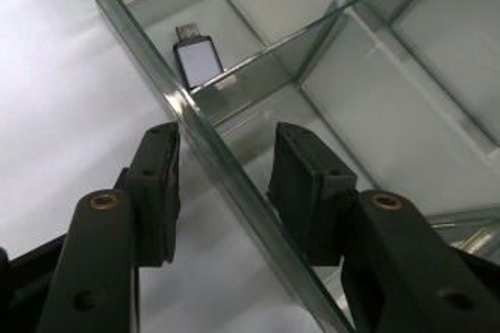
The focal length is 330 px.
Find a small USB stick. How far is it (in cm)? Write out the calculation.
Pixel: (196, 53)
Opposite edges: (178, 60), (214, 47)
Size in pixels = sqrt((214 - 178)^2 + (60 - 47)^2) = 38 px
Real size ≈ 1.3 cm
Distance from the camera = focal length * real size / size in pixels = 330 * 1.3 / 38 = 11.3 cm
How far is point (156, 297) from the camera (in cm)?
9.9
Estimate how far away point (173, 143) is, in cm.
8.3
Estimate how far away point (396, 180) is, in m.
0.103
